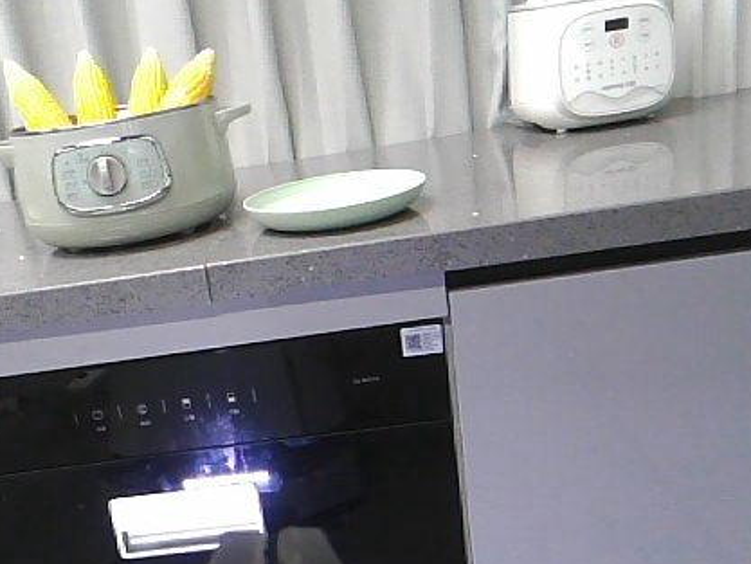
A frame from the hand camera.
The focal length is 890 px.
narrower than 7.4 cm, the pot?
No.
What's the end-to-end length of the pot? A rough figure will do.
24 cm.
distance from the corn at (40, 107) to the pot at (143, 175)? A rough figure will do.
19 cm.
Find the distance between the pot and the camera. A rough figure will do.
92 cm.
